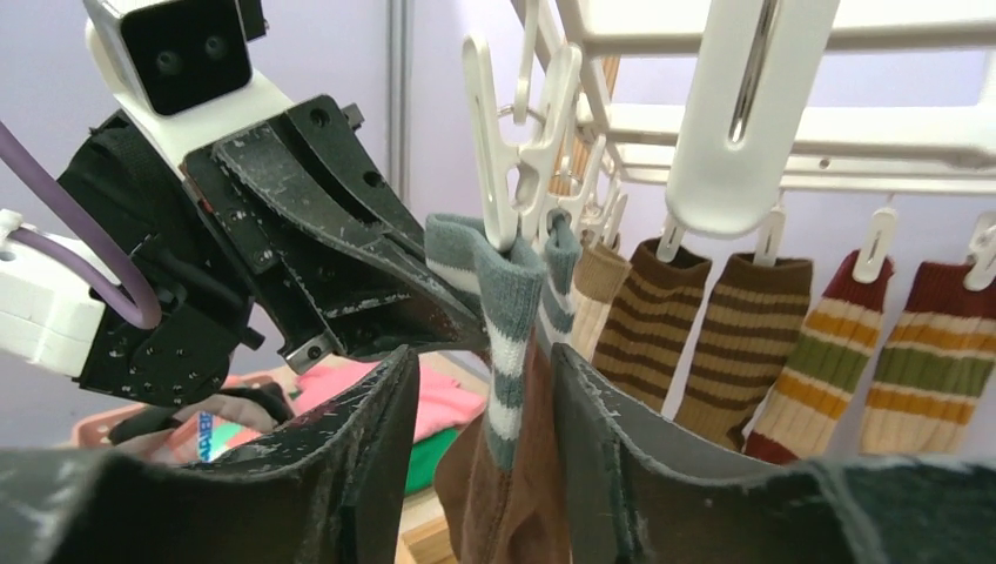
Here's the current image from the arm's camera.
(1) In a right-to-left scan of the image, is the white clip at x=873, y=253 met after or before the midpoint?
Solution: Before
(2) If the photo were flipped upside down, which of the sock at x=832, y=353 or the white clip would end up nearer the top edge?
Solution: The sock
